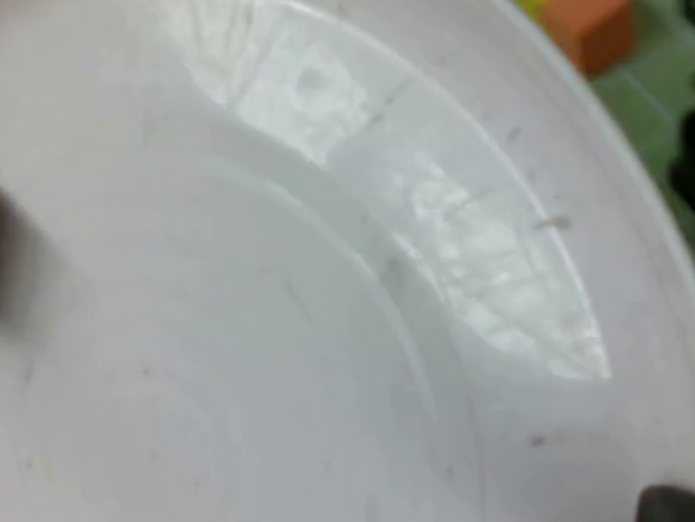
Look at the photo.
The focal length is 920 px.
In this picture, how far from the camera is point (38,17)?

Around 16.6 centimetres

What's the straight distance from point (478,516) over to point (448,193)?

Around 5.0 centimetres

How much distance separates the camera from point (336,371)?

Around 15.4 centimetres

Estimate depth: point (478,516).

Around 14.1 centimetres

